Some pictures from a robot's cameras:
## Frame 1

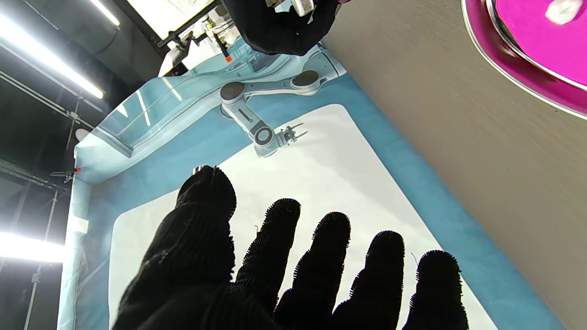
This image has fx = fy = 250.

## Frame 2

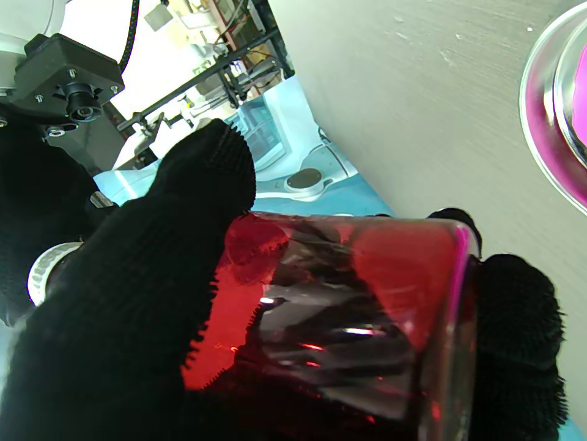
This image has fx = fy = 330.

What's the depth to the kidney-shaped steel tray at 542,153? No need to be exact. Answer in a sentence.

I'd estimate 21 cm.

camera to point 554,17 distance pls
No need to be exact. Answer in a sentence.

The camera is 18 cm from point 554,17.

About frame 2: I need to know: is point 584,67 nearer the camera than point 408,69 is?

yes

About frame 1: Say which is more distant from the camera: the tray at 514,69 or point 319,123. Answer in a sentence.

I think point 319,123.

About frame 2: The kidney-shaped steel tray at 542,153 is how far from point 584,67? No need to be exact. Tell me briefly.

5 cm

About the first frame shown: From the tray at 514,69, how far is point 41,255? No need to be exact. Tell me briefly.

260 cm or so.

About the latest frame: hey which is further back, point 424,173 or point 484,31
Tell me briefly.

point 424,173

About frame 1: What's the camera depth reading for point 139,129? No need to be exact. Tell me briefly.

Roughly 106 cm.

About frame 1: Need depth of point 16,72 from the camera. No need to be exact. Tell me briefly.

Roughly 282 cm.

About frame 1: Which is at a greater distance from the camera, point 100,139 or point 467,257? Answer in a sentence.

That's point 100,139.

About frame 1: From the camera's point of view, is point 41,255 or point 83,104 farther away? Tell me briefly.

Point 83,104, by depth.

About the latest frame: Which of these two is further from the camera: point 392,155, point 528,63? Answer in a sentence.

Point 392,155, it's more distant.

